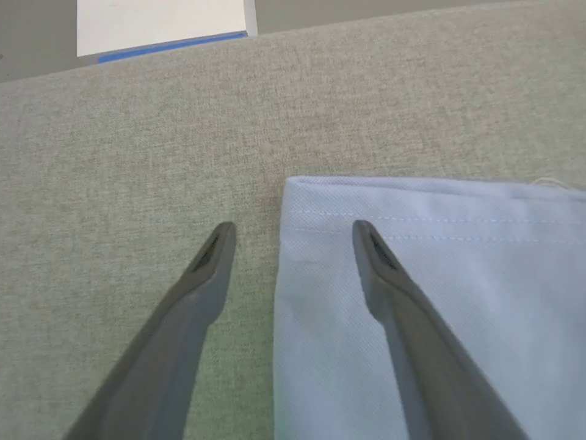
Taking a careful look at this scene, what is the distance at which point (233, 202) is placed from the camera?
11.7 cm

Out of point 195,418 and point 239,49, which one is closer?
point 195,418

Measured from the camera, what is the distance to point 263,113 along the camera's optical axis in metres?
0.12

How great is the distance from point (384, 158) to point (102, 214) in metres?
0.12

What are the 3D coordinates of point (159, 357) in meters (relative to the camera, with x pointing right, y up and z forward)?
(-0.028, -0.029, 0.062)

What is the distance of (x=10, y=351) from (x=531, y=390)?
197 millimetres

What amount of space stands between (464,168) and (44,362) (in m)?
0.18

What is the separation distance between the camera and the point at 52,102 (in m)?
0.13

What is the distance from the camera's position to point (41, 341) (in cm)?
11.3

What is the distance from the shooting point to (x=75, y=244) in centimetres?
11.7

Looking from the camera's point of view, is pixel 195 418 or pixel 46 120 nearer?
pixel 195 418

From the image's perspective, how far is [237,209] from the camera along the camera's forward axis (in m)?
0.12

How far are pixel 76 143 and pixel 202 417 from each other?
4.84 inches

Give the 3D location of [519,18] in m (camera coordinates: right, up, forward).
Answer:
(0.105, 0.094, 0.133)

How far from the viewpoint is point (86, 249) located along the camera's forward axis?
0.382 ft

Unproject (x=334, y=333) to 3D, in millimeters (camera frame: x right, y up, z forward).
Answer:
(14, -39, 106)

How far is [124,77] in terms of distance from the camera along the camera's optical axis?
0.13 m

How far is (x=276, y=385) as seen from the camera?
0.11 m

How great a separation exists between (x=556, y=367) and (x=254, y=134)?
0.456 ft
